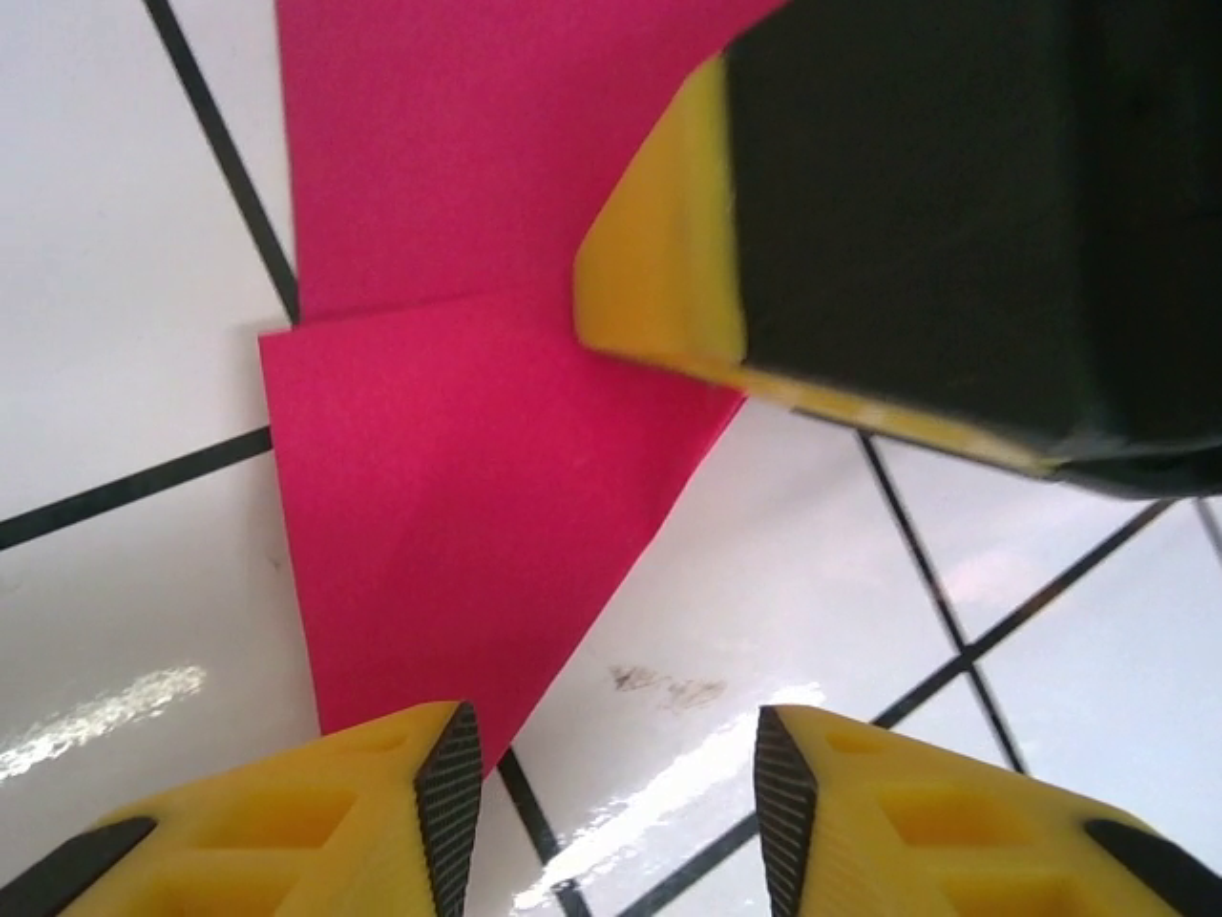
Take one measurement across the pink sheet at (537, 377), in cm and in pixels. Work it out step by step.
True size ≈ 8.3 cm
Edge pixels: (265, 363), (709, 386)
Size in pixels = √((709 - 265)² + (386 - 363)²) = 445 px
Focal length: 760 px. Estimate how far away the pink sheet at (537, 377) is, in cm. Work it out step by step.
Distance from the camera = focal length · true size / size in pixels = 760 · 8.3 / 445 = 14.2 cm
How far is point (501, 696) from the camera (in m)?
0.129
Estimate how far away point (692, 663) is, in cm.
14.4
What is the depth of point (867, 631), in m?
0.160
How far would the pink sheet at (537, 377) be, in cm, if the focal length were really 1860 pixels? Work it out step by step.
Distance from the camera = focal length · true size / size in pixels = 1860 · 8.3 / 445 = 34.7 cm
